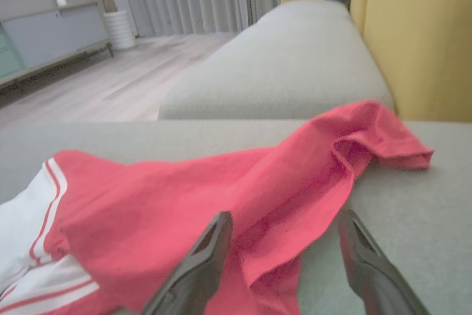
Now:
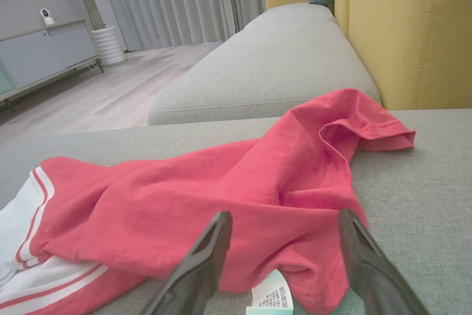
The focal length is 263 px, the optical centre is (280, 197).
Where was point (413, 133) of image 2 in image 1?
[430, 153]
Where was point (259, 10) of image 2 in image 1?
[273, 2]
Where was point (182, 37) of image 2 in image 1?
[194, 25]
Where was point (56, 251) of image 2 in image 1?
[70, 250]
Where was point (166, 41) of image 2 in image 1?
[178, 29]
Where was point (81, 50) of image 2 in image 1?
[92, 33]
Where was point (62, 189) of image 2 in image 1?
[76, 185]
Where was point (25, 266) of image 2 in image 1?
[38, 263]
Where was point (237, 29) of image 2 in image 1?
[250, 19]
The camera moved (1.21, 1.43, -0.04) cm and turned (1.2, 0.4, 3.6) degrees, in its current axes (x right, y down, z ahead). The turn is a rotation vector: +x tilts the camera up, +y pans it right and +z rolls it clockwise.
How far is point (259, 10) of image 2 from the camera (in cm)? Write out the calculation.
Same point in image 1: (273, 2)
Lens distortion: small
With the camera's turn undone = (273, 2) rotated by (-1.2, -0.4, -3.6) degrees = (259, 11)
Shift in y = 11 - 10 = 1 px, too small to triangulate
Depth by eye ≈ 316.2 cm
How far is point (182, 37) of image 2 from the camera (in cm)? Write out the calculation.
Same point in image 1: (194, 25)
Lens distortion: small
With the camera's turn undone = (194, 25) rotated by (-1.2, -0.4, -3.6) degrees = (183, 38)
Shift in x = 183 - 182 = 1 px, too small to triangulate
Depth by eye ≈ 341.8 cm
